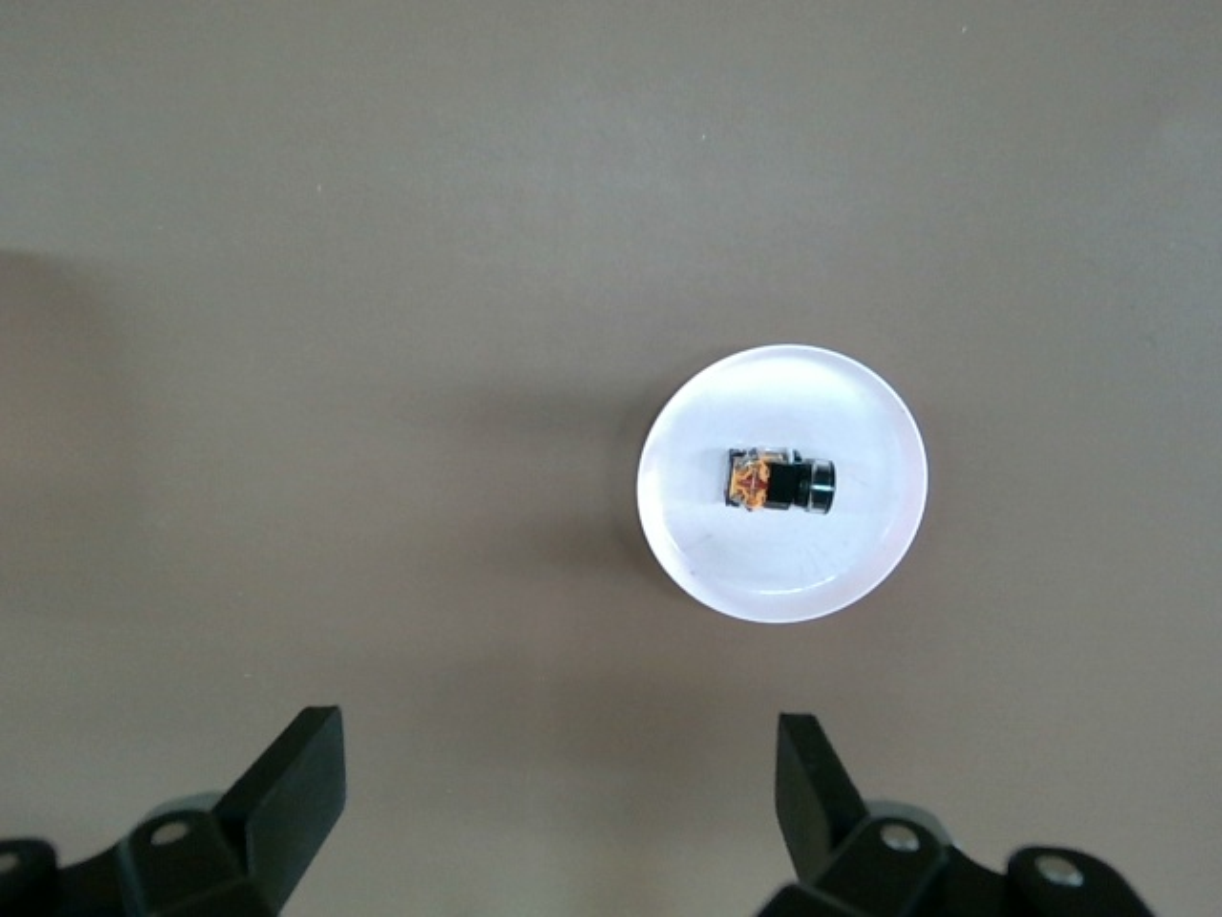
Does a 40 centimetres opening suffice to grasp the round white plate @ [766, 564] across its width? True or false?
Answer:
true
Find the distance between the round white plate @ [766, 564] and the camera. Answer in a sentence.
Answer:
The camera is 49.7 centimetres from the round white plate @ [766, 564].
